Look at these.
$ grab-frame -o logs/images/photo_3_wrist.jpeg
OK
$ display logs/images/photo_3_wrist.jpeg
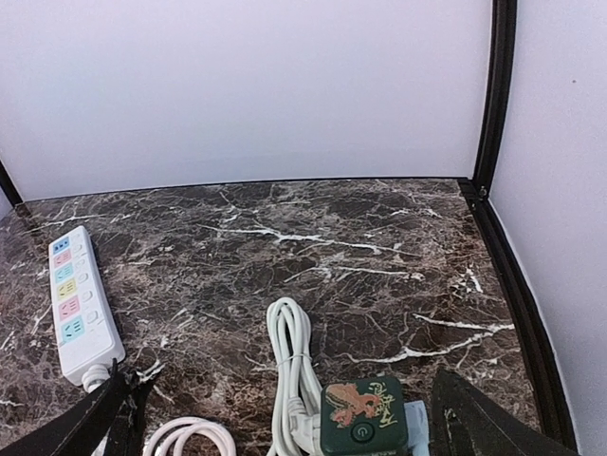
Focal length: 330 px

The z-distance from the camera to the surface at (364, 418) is 0.18 m.
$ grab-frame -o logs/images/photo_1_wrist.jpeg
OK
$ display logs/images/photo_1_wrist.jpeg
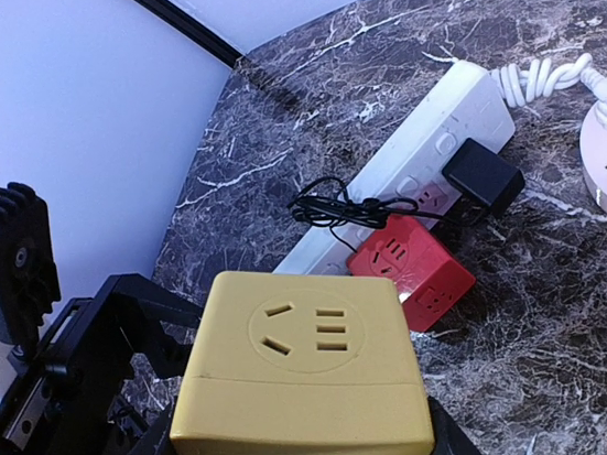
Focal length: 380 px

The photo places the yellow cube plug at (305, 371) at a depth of 0.08 m.
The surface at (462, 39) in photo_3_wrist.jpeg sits 0.39 m from the camera.
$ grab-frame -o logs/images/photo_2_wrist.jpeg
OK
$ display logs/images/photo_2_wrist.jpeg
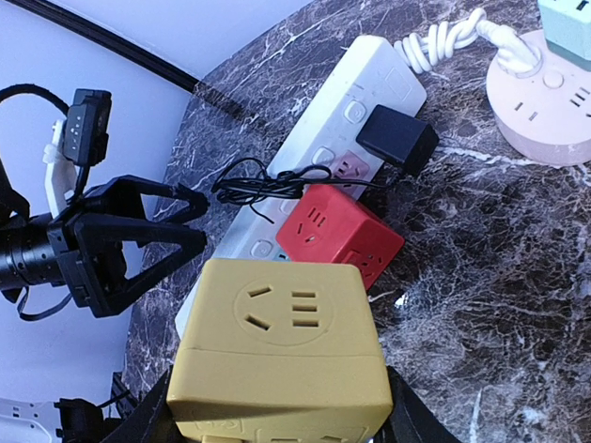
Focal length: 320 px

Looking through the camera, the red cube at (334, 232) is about 0.20 m away.
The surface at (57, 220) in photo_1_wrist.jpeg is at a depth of 0.55 m.
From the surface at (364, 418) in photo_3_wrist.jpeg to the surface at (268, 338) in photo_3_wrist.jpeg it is 0.16 m.
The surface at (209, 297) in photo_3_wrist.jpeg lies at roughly 0.38 m from the camera.
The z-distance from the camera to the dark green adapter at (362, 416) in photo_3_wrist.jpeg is 0.18 m.
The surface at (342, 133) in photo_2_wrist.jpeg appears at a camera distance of 0.23 m.
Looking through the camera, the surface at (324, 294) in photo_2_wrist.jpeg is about 0.10 m away.
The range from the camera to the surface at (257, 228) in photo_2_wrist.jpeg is 0.23 m.
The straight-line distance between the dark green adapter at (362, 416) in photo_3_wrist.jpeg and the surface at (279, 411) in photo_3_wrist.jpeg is 0.09 m.
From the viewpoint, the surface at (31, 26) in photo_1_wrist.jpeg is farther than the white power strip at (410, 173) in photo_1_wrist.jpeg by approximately 0.24 m.
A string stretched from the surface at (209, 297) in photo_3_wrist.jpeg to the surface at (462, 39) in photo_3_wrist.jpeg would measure 0.51 m.
